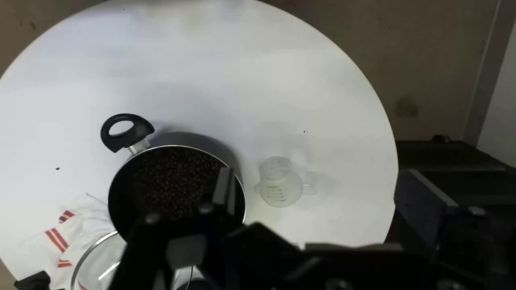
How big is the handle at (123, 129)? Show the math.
Real size ≈ 7.8 cm
Opposite edges: (102, 140), (145, 119)
Size in pixels = √((145 - 102)² + (140 - 119)²) = 48 px
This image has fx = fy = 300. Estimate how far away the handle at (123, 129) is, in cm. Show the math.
Depth = focal length × real size / size in pixels = 300 × 7.8 / 48 = 48.8 cm
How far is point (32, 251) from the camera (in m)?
0.671
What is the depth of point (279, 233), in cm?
70.5
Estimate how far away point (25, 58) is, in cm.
51.9
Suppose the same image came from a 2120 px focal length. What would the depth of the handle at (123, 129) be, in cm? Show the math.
Depth = focal length × real size / size in pixels = 2120 × 7.8 / 48 = 344.5 cm
